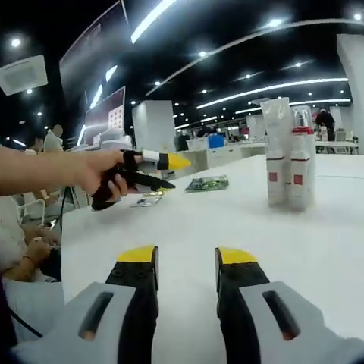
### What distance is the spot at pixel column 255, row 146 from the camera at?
100.7 inches

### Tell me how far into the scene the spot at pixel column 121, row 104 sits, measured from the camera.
22.9 inches

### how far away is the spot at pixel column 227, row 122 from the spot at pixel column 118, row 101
201.2 inches

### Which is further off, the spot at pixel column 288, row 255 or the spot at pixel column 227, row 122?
The spot at pixel column 227, row 122

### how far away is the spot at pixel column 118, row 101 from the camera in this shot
23.4 inches

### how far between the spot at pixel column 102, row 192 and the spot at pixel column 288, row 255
11.5 inches

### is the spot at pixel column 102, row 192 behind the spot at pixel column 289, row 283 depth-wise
Yes

